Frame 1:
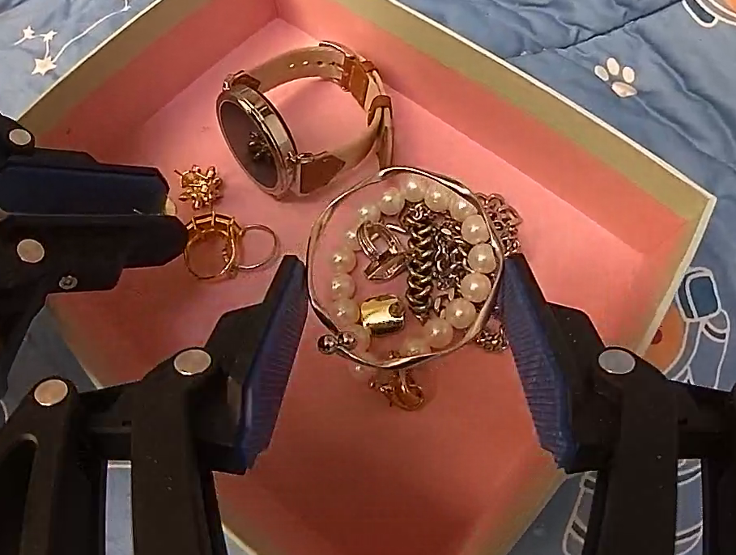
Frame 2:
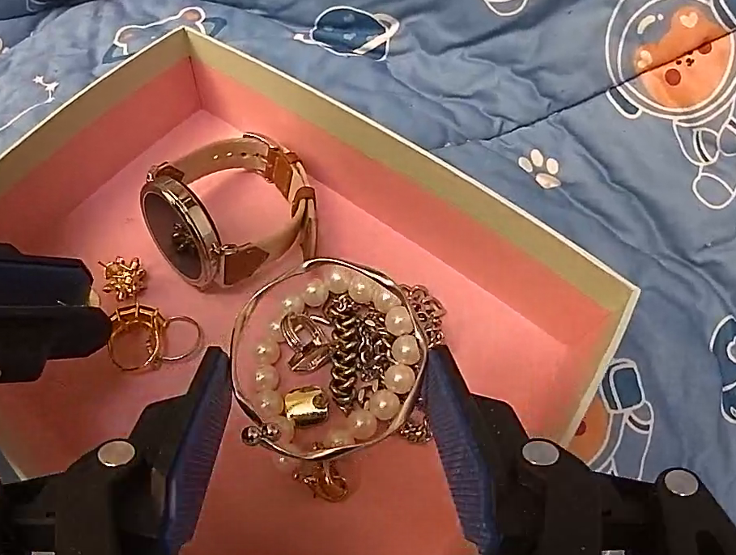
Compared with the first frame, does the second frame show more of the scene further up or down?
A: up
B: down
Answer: A
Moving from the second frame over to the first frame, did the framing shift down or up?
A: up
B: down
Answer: B
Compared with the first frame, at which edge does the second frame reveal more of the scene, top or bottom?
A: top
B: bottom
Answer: A
